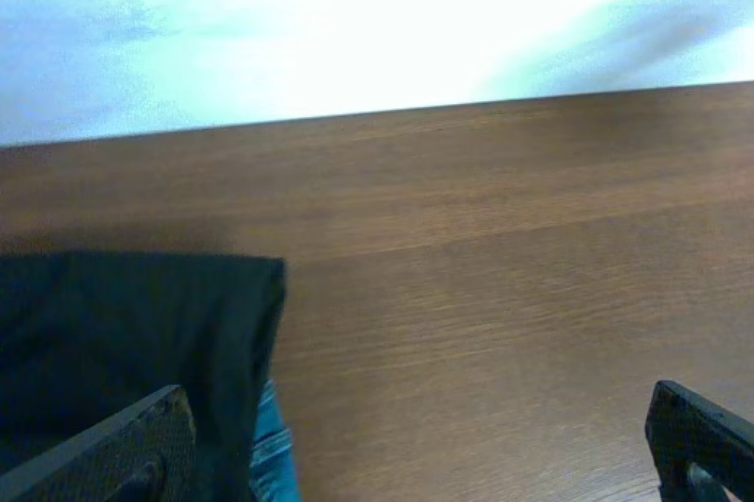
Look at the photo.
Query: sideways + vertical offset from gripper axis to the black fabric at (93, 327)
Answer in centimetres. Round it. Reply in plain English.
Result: Go 22 centimetres left and 11 centimetres down.
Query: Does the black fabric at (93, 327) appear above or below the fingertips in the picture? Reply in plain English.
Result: The black fabric at (93, 327) appears above the fingertips in the picture.
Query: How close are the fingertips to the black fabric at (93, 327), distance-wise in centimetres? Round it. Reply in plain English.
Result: Roughly 31 centimetres.
